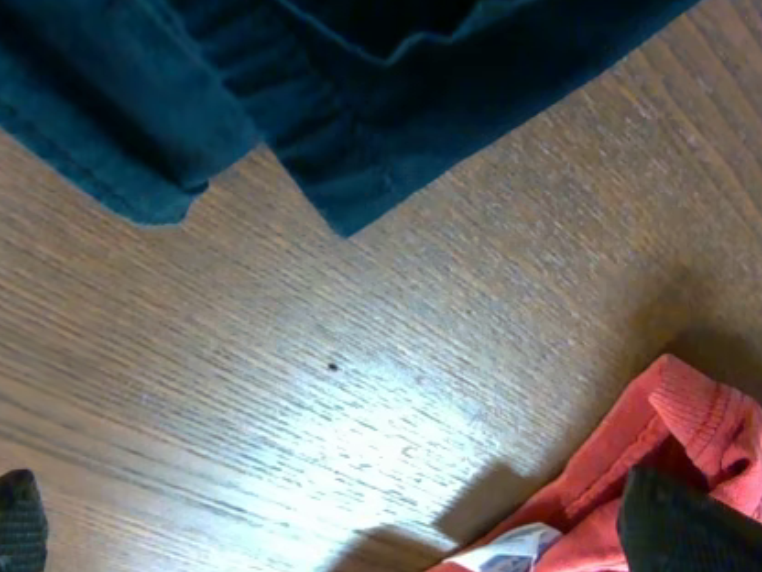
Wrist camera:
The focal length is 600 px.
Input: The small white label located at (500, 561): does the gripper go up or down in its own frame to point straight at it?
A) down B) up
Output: A) down
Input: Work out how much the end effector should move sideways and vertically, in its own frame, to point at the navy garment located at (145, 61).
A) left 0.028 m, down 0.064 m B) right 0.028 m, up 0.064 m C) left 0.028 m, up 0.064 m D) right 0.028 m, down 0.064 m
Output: C) left 0.028 m, up 0.064 m
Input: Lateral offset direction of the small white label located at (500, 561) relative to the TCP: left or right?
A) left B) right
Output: B) right
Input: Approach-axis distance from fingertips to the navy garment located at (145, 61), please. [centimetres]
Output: 2.5 cm
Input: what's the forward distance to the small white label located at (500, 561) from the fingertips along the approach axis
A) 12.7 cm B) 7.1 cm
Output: B) 7.1 cm
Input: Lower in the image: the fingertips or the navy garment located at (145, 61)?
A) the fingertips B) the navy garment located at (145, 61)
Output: A) the fingertips
